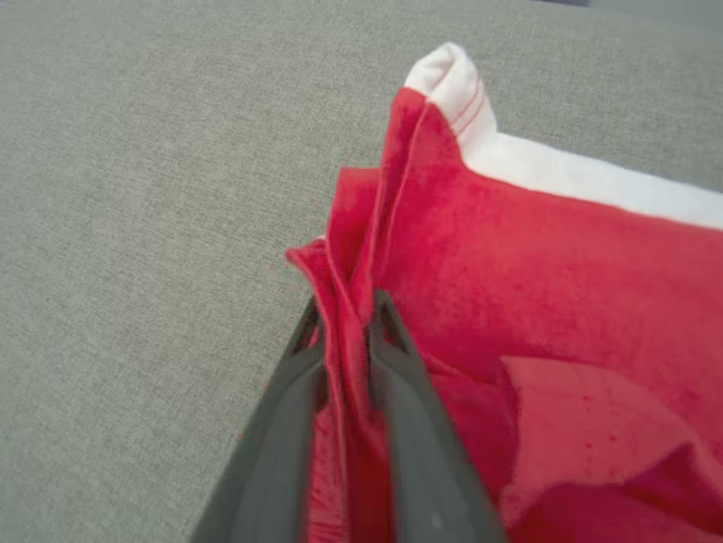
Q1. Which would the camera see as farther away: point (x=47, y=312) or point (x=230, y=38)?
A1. point (x=230, y=38)

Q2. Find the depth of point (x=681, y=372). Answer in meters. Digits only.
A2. 0.133

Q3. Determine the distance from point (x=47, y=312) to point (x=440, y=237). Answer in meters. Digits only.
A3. 0.196

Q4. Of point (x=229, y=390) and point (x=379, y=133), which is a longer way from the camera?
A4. point (x=379, y=133)

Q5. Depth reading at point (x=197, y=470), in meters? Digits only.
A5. 0.144

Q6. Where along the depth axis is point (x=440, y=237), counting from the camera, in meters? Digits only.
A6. 0.151

